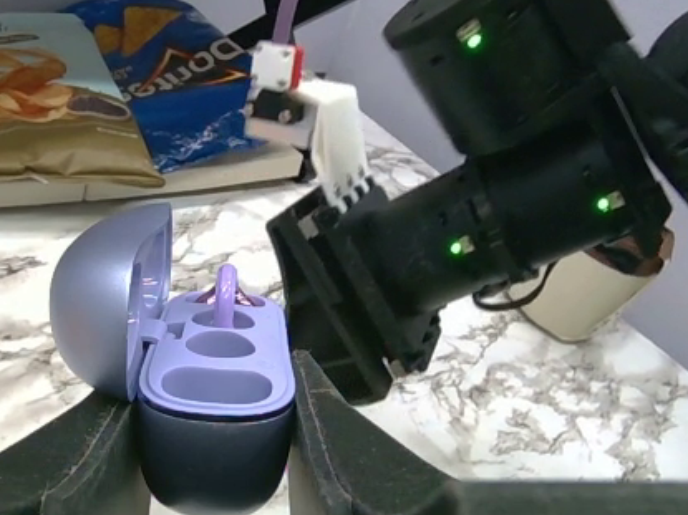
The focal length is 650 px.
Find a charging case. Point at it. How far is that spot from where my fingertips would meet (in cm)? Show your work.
Where the fingertips would meet: at (221, 368), depth ~ 14.9 cm
Charging case: at (206, 386), depth ~ 11.1 cm
Ahead = object depth - fingertip depth = 11.1 - 14.9 = -3.8 cm
Right of the fingertips ~ -0.1 cm
Down from the fingertips ~ -0.1 cm
Straight-line distance = sqrt(ahead**2 + right**2 + down**2) = sqrt((-3.8)**2 + (-0.1)**2 + (-0.1)**2) = 3.8 cm
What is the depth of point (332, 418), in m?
0.10
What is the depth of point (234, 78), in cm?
57.9
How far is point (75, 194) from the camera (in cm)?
49.7
